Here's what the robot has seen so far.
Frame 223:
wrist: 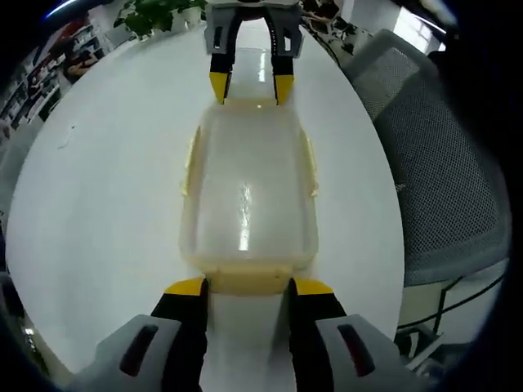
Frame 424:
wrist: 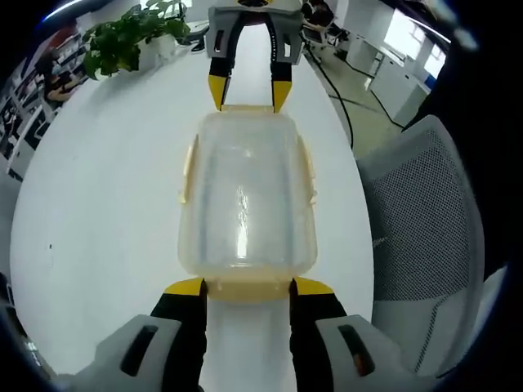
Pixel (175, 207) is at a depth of 20 centimetres.
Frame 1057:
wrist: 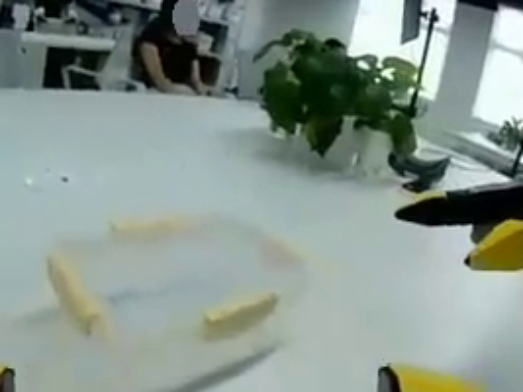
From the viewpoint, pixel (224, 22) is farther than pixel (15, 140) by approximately 547 centimetres.
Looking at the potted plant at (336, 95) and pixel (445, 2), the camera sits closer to the potted plant at (336, 95).
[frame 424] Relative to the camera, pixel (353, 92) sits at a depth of 178 centimetres.
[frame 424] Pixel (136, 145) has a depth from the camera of 24 centimetres.
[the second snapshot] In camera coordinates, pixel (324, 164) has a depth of 25 centimetres.
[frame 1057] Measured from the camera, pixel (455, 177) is 121 centimetres away.
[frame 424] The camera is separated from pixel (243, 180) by 19 centimetres.
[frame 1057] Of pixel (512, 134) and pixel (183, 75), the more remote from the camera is pixel (512, 134).
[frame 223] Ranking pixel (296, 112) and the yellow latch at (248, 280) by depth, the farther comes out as pixel (296, 112).
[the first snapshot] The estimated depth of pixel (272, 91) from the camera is 21 centimetres.
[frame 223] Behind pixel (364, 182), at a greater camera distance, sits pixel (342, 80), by 9 centimetres.
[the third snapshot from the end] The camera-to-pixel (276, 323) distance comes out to 11 centimetres.
